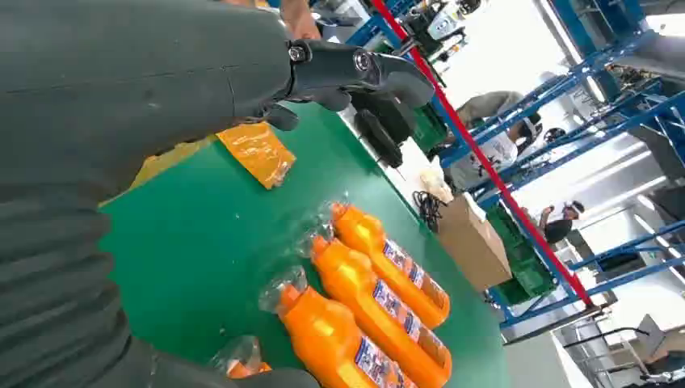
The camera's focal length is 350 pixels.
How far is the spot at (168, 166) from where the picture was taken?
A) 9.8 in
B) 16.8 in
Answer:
B)
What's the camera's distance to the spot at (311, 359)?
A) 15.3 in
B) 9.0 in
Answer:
A)
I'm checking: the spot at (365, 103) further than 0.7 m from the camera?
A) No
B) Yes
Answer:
B)
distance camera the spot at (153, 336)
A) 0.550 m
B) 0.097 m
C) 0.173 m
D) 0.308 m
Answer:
D)
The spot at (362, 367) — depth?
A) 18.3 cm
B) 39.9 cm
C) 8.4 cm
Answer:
B)
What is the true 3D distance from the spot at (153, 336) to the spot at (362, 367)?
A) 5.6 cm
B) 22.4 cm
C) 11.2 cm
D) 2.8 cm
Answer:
B)
